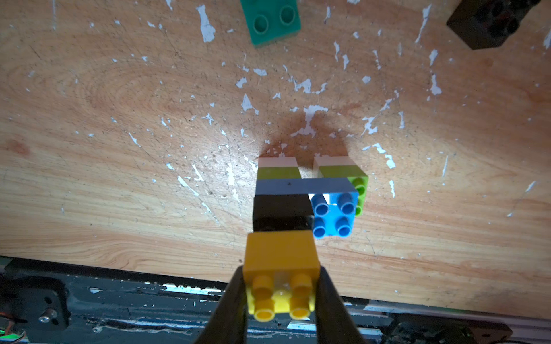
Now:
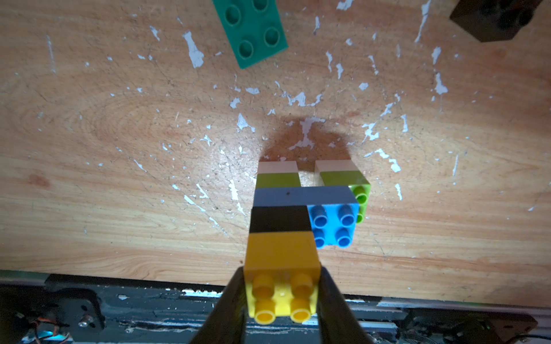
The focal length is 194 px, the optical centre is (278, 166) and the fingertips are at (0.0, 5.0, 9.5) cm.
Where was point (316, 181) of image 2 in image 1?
[315, 174]
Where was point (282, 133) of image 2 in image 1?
[285, 119]
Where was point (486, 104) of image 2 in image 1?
[474, 109]
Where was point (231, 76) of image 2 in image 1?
[241, 55]
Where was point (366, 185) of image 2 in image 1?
[364, 177]
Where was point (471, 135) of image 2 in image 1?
[460, 137]
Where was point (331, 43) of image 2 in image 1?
[340, 34]
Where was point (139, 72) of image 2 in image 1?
[146, 40]
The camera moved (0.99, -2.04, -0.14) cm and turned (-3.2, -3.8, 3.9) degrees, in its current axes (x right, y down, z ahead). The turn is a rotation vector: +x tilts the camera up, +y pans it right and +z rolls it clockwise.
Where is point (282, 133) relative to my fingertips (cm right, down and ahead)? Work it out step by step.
In image 1: (285, 119)
Lens distortion: small
Without the rotation = (285, 119) rotated by (3.2, 3.8, -3.9) degrees = (294, 106)
Disparity in y = 106 - 133 = -27 px
Pixels from centre = 106 - 166 = -60 px
Depth = (focal length × move down - pixels from centre × move ahead) / disparity = (194 × (-2.04) - (-60) × (-0.14)) / (-27) = (-395.76 - 8.4) / (-27) = -404.16 / (-27) = 15.0 cm
Right of the camera ≈ 0.3 cm
Down from the camera ≈ -2.4 cm
Offset = (right, down, depth) - fingertips = (0.3, -2.4, 15.0) - (0.0, 5.0, 9.5) = (0.3, -7.4, 5.5) cm
If I closed now, would that point be between the fingertips? no
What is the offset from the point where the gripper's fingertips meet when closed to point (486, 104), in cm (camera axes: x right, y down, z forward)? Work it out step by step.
In image 1: (474, 109)
Lens distortion: small
Without the rotation = (474, 109) rotated by (3.2, 3.8, -3.9) degrees = (501, 77)
Disparity in y = 77 - 104 = -27 px
Pixels from centre = 77 - 166 = -89 px
Depth = (focal length × move down - pixels from centre × move ahead) / disparity = (194 × (-2.04) - (-89) × (-0.14)) / (-27) = (-395.76 - 12.46) / (-27) = -408.22 / (-27) = 15.1 cm
Right of the camera ≈ 16.3 cm
Down from the camera ≈ -4.6 cm
Offset = (right, down, depth) - fingertips = (16.3, -4.6, 15.1) - (0.0, 5.0, 9.5) = (16.3, -9.6, 5.6) cm
If I closed now, would that point be between the fingertips? no
